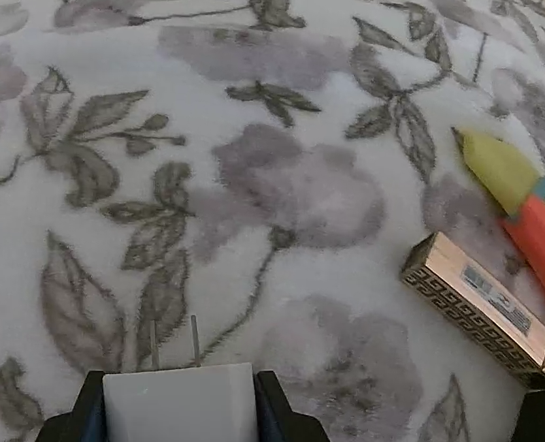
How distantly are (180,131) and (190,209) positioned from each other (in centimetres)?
3.4

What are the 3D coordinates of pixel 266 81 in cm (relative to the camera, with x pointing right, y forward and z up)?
(0.0, 16.4, 5.9)

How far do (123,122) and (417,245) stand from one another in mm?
122

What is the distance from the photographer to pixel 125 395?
8.5 centimetres

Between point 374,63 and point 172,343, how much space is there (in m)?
0.14

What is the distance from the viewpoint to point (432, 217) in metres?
0.15

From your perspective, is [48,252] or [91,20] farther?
[91,20]

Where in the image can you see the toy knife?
(544,230)

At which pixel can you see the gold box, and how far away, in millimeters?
[483, 311], 121 millimeters

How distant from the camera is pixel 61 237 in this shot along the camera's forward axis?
0.13m

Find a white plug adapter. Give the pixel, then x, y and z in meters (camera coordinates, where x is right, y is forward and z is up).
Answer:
(182,439), at (-0.019, 0.082, -0.051)

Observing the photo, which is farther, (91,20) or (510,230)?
(91,20)

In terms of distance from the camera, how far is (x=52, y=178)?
0.14 m

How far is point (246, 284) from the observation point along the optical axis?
0.434 feet

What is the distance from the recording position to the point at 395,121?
0.548 feet

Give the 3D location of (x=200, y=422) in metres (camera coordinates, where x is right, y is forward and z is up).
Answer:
(-0.016, 0.085, -0.047)

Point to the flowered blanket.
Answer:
[62,106]

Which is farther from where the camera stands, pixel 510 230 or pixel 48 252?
pixel 510 230

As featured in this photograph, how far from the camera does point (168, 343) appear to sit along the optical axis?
0.399 feet

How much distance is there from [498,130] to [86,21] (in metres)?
0.21

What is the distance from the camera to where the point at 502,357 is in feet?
0.42
